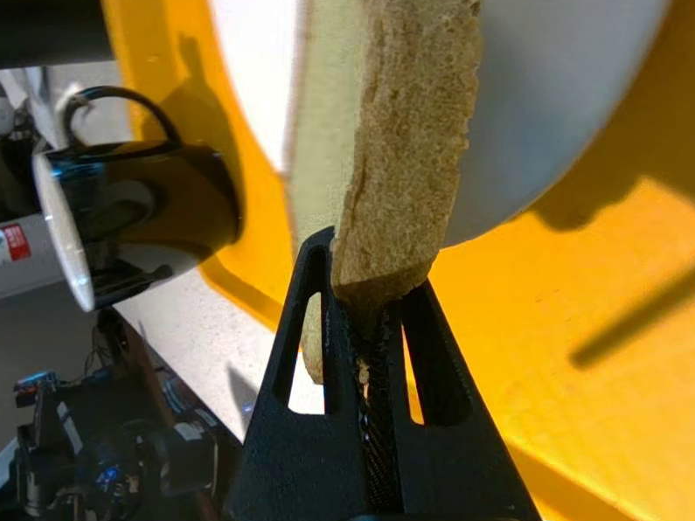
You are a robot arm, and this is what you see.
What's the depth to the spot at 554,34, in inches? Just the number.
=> 4.9
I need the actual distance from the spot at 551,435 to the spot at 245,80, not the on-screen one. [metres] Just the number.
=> 0.185
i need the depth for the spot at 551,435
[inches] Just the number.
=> 7.4
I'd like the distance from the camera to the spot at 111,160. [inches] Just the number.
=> 11.4
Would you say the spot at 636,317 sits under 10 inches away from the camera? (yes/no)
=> yes
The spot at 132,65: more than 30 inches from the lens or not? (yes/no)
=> no
